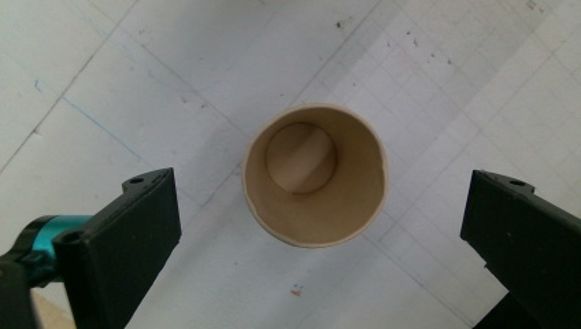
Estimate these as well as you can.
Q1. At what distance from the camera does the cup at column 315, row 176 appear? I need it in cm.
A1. approximately 22.3 cm

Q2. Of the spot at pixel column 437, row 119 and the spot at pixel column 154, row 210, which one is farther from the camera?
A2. the spot at pixel column 437, row 119

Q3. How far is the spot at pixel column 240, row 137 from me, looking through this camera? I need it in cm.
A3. approximately 21.8 cm

